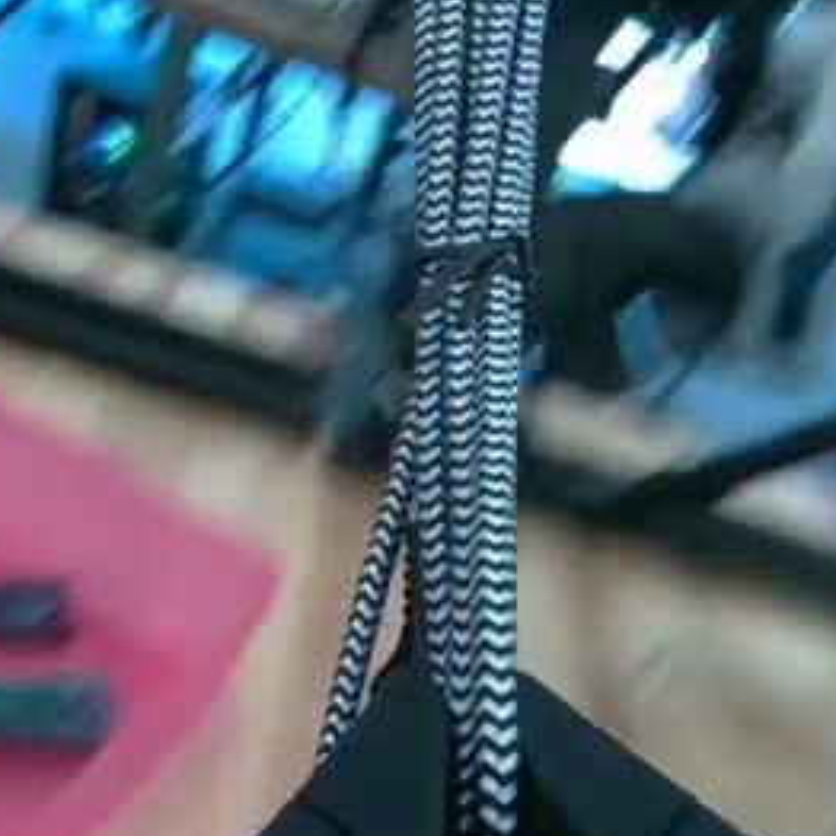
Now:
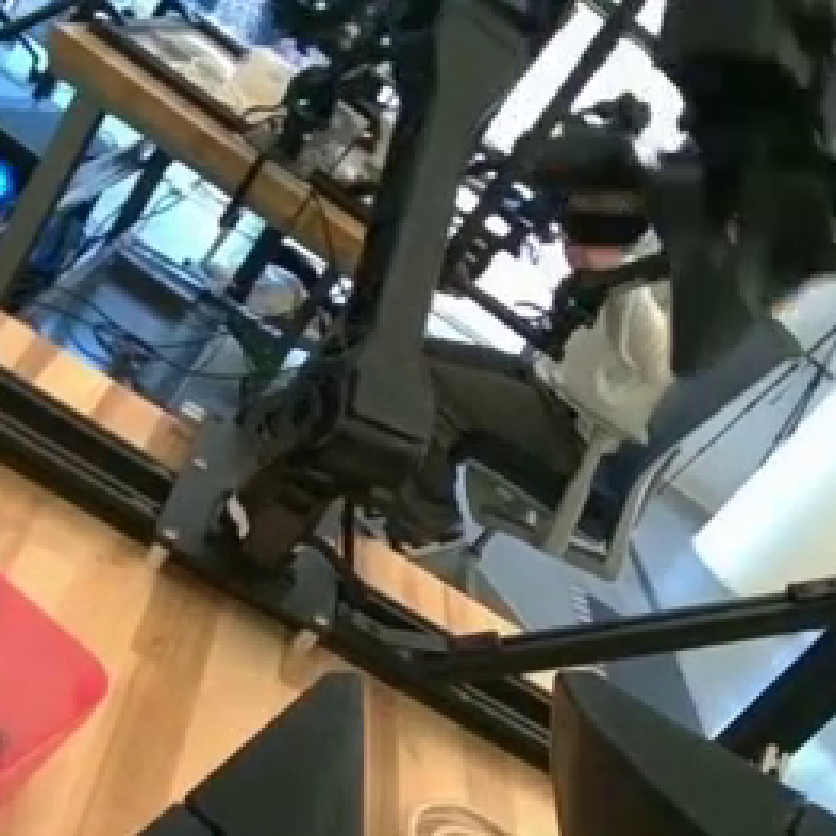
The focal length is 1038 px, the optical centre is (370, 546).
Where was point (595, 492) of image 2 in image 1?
[788, 294]
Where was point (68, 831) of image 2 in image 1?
[280, 725]
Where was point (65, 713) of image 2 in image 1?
[251, 611]
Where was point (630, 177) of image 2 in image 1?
out of view
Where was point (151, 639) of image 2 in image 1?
[330, 532]
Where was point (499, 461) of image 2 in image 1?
[672, 297]
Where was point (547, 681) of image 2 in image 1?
[755, 501]
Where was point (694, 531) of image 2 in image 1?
out of view
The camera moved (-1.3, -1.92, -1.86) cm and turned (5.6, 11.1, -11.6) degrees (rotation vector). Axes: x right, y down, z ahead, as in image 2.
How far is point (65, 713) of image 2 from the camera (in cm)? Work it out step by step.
Same point in image 1: (251, 611)
Lens distortion: small
Without the rotation = (251, 611) rotated by (-5.6, -11.1, 11.6) degrees = (17, 671)
Disparity in x = 17 - 65 = -48 px
Pixels from centre = 17 - 370 = -353 px
Depth = (focal length * move right - pixels from centre * move ahead) / disparity = (1038 * (-1.3) - (-353) * (-1.86)) / (-48) = (-1349.4 - 656.58) / (-48) = -2005.98 / (-48) = 41.8 cm
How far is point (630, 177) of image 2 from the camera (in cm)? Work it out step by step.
Same point in image 1: out of view, so can't triangulate
Depth by eye ≈ 42.7 cm
